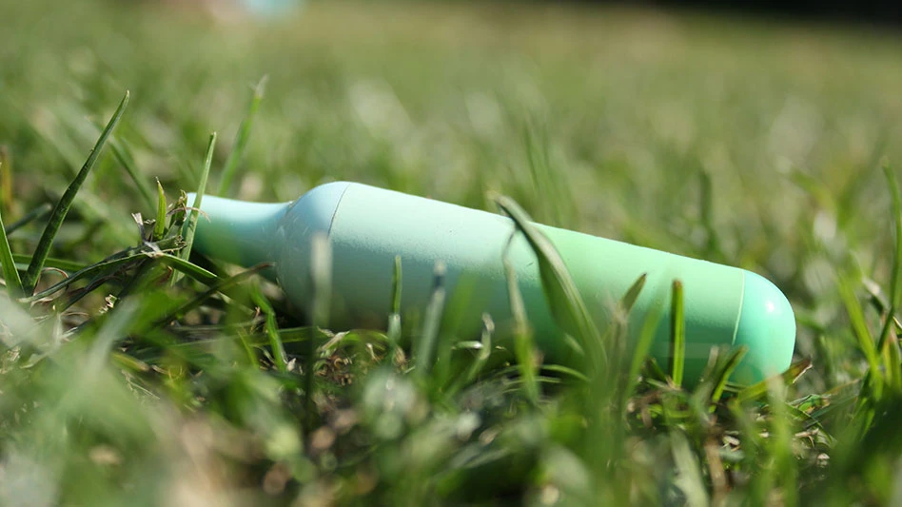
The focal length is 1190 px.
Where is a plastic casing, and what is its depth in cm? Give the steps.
Location: (484, 272)
Edges: (189, 201), (794, 324)
Span in the image = sqrt((794 - 189)^2 + (324 - 201)^2) = 617 px
True span ≈ 9.7 cm
Depth = focal length * true span / span in the image = 1190 * 9.7 / 617 = 18.7 cm
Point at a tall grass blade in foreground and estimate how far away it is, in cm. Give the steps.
Location: (68, 202)
Edges: (24, 289), (127, 91)
Span in the image = sqrt((127 - 24)^2 + (289 - 91)^2) = 223 px
True span ≈ 3.5 cm
Depth = focal length * true span / span in the image = 1190 * 3.5 / 223 = 18.7 cm
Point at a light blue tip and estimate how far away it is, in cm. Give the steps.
Location: (764, 331)
Edges: (763, 379), (765, 279)
Span in the image = sqrt((765 - 763)^2 + (379 - 279)^2) = 100 px
True span ≈ 1.6 cm
Depth = focal length * true span / span in the image = 1190 * 1.6 / 100 = 19.0 cm
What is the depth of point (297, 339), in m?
0.190
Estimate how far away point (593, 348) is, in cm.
17.7
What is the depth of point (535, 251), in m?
0.184
